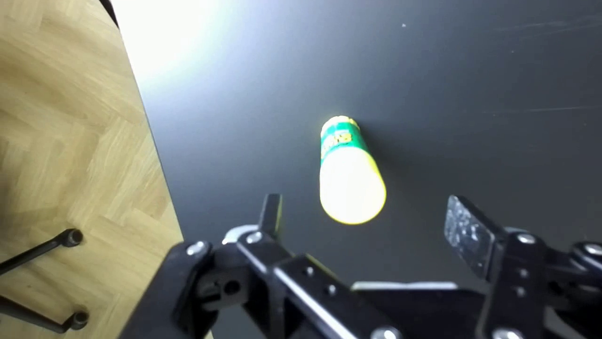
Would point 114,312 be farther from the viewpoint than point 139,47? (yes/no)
Yes.
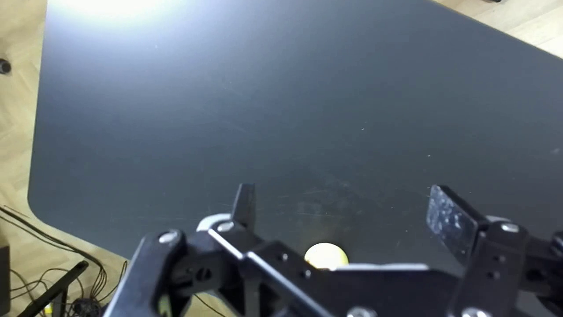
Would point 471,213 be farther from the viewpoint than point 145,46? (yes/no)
No.
